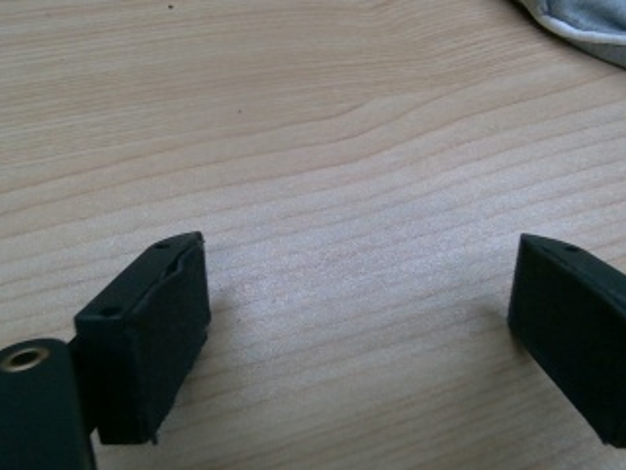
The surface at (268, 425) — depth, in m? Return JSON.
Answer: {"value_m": 0.091}
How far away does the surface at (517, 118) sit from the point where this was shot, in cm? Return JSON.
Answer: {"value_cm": 13.3}
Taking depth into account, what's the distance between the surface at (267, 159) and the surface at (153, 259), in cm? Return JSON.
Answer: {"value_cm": 5.8}
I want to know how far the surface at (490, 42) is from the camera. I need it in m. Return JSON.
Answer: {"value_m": 0.150}
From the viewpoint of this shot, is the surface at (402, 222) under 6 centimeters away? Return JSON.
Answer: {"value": false}
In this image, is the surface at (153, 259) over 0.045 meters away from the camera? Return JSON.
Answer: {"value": true}
